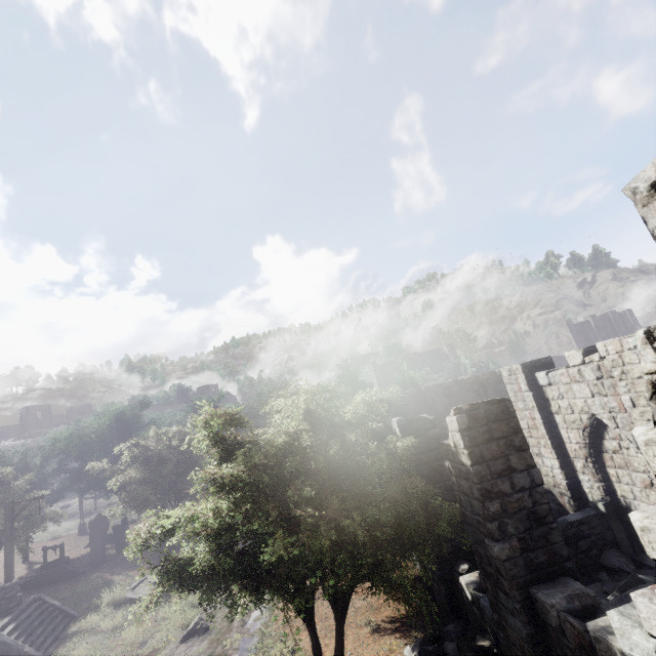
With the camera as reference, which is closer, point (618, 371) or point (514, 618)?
point (514, 618)

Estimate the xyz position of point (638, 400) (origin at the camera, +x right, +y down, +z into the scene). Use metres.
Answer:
(7.53, 1.76, 7.97)

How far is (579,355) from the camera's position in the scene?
9.70m

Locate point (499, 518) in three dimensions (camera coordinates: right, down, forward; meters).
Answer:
(3.25, 3.60, 6.20)

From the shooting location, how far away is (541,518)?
6.25 meters

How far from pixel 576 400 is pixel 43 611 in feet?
81.3

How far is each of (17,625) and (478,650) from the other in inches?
741

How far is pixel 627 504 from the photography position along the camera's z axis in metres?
9.53

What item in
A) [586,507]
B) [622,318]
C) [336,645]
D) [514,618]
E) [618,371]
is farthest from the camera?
[622,318]

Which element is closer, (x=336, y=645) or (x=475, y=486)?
(x=475, y=486)

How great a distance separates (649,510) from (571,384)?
7853 millimetres

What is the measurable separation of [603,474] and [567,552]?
557cm

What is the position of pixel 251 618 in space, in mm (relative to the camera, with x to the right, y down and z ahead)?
(-2994, 11393, 12859)

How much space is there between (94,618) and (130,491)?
7859 millimetres

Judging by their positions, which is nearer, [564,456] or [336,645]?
[336,645]

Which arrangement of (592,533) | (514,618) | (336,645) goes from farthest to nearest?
(592,533) → (336,645) → (514,618)

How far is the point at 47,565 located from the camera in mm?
26422

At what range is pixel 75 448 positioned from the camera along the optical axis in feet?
108

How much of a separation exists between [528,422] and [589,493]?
2.60 meters

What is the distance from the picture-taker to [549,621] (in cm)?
548

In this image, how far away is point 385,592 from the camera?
7.10 m

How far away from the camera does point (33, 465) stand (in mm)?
29953

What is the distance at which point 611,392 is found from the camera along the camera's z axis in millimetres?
8984
